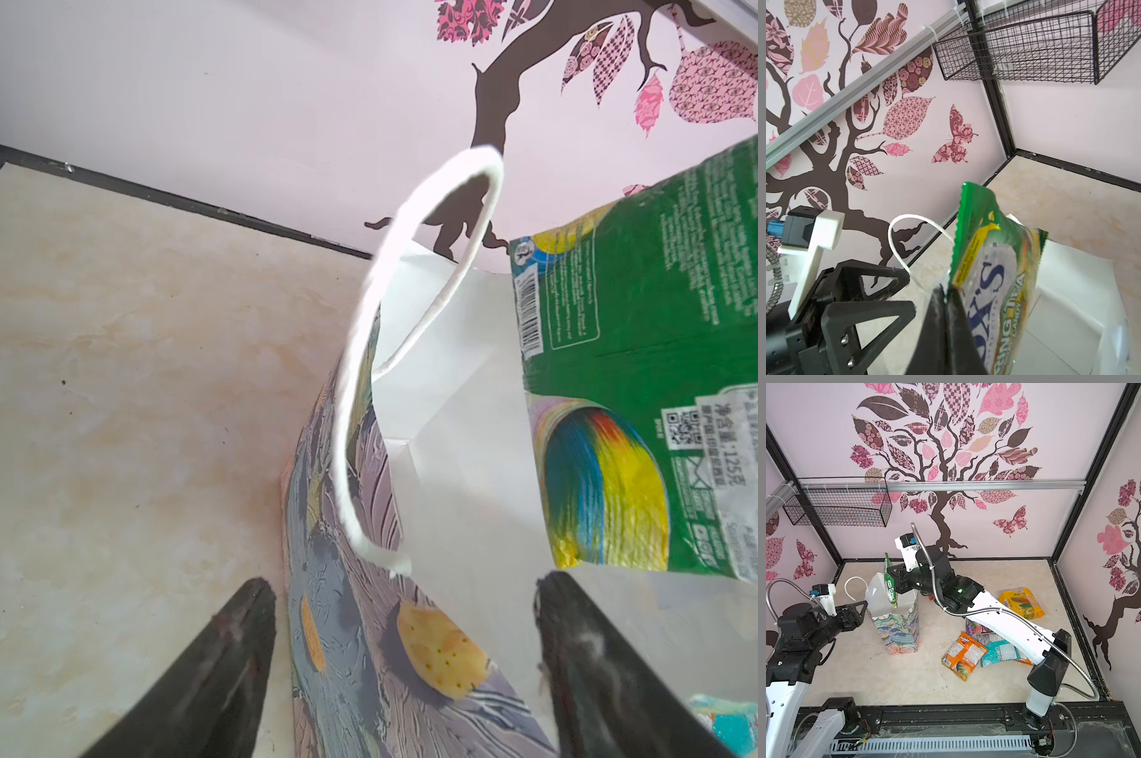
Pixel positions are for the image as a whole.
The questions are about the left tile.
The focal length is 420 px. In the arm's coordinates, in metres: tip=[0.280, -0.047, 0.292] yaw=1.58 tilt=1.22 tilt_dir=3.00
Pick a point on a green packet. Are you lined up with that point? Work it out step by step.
Green packet: pixel (743, 264)
Spot straight below the gripper: (249, 713)
Error right in the image ≈ 0.078 m
Error up in the image ≈ 0.071 m
Image right, in the arm's axes = (cos(yaw), sin(yaw)) = (cos(1.58), sin(1.58)) = (-0.009, 1.000)
Image up, in the arm's axes = (-sin(yaw), cos(yaw)) = (-1.000, -0.009)
Move = error right * image right + error up * image up = 0.078 * (-0.009, 1.000) + 0.071 * (-1.000, -0.009) = (-0.072, 0.077) m
Target = tip + move = (0.280, -0.047) + (-0.072, 0.077) = (0.208, 0.030) m
Distance to move = sqrt((-0.072)^2 + 0.077^2) = 0.105 m
Lined up (within 0.02 m)? 0.105 >= 0.02, so no
